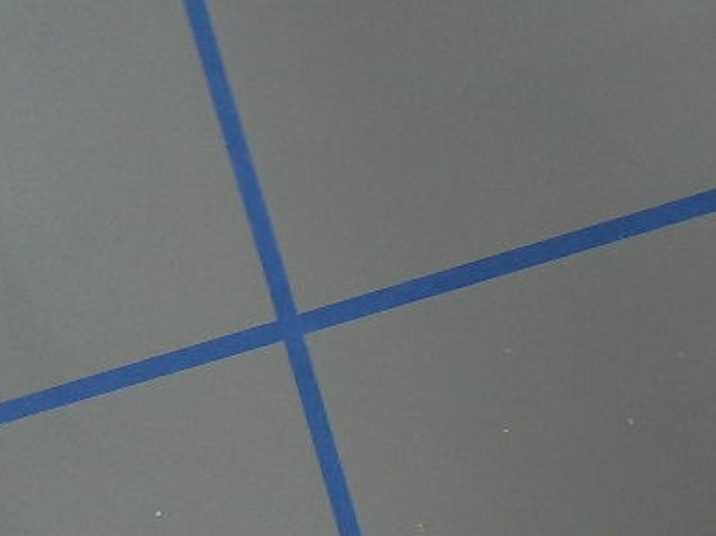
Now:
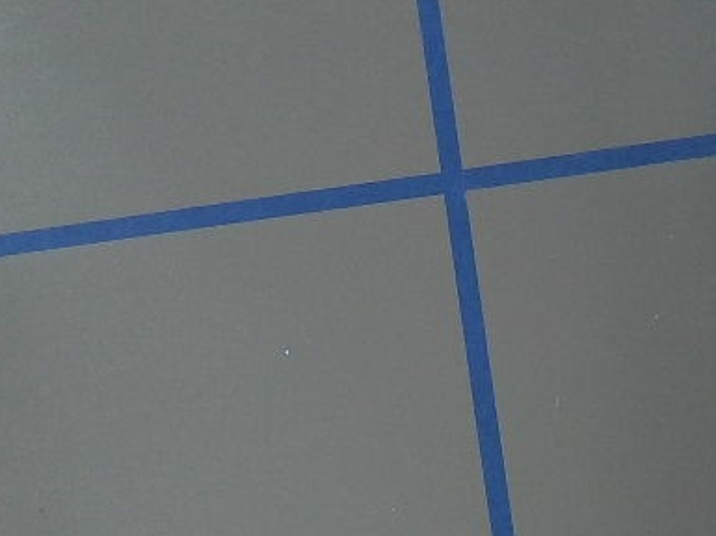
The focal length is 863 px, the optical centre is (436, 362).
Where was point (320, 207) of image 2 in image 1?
[167, 369]
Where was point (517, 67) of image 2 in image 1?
[337, 208]
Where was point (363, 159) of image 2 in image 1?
[202, 317]
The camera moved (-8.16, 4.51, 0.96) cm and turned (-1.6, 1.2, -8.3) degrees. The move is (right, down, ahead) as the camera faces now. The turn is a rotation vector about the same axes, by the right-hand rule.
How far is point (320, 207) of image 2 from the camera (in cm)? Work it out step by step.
Same point in image 1: (167, 369)
Lens distortion: small
Corrected for the turn = (167, 369) rotated by (1.6, -1.2, 8.3) degrees = (150, 304)
Parallax in x = 150 - 320 = -170 px
Pixels from centre = 150 - 436 = -286 px
Depth = (focal length * move right - pixels from centre * move ahead) / parallax = (863 * (-8.16) - (-286) * 0.96) / (-170) = (-7042.08 - (-274.56)) / (-170) = -6767.52 / (-170) = 39.8 cm
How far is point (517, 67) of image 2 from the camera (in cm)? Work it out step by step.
Same point in image 1: (337, 208)
Lens distortion: small
Corrected for the turn = (337, 208) rotated by (1.6, -1.2, 8.3) degrees = (343, 169)
Parallax in x = 343 - 517 = -174 px
Pixels from centre = 343 - 436 = -93 px
Depth = (focal length * move right - pixels from centre * move ahead) / parallax = (863 * (-8.16) - (-93) * 0.96) / (-174) = (-7042.08 - (-89.28)) / (-174) = -6952.8 / (-174) = 40.0 cm
